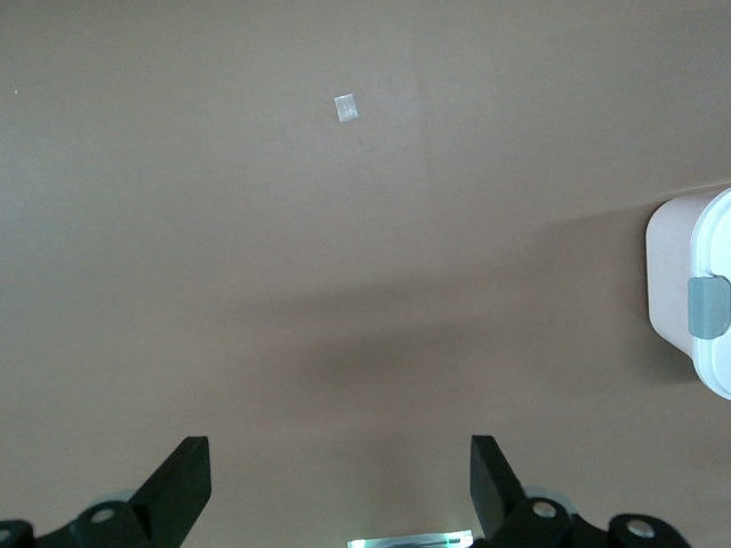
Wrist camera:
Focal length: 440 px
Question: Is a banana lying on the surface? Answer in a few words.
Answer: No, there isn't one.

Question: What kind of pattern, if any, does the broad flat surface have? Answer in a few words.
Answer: Plain, with soft shadows

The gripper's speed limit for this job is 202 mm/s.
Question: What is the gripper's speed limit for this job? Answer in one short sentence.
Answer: The speed limit is 202 mm/s.

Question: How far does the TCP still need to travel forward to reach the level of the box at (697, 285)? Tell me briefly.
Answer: The box at (697, 285): 0.286 meters.

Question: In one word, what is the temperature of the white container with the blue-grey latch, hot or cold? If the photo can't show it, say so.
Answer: Unknown

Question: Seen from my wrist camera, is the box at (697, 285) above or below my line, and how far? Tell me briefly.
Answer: 0.030 meters up.

